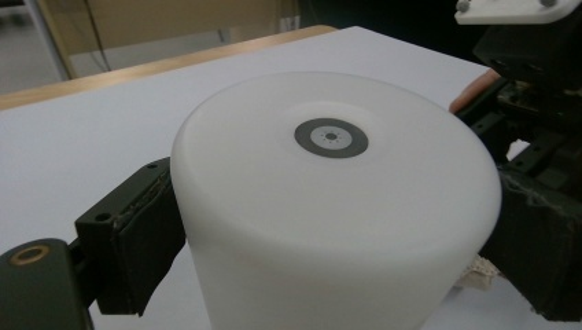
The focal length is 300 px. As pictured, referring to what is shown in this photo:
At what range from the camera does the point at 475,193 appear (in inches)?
2.31

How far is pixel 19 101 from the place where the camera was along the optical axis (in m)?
0.358

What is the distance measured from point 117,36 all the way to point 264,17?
2.598 ft

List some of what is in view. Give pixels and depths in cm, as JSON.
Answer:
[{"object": "white cylindrical plastic container", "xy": [336, 206], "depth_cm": 5.4}]

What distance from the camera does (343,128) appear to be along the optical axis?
0.239 ft

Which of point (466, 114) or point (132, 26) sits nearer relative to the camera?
point (466, 114)

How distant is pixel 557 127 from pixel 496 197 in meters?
0.113

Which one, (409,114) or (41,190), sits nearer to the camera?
(409,114)

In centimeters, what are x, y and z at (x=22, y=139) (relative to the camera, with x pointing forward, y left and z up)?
(26.8, 24.3, 2.3)

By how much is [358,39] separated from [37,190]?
48.5 cm

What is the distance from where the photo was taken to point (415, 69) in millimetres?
423

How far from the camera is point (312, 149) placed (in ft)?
0.217

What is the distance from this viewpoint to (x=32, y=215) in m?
0.205

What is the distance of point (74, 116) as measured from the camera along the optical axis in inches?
11.86

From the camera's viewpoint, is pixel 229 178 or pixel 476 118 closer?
pixel 229 178

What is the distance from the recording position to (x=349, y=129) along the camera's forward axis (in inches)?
2.85

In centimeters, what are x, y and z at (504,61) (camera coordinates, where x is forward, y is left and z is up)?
(13.4, -9.7, 4.7)

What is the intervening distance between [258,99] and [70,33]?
159.6 cm
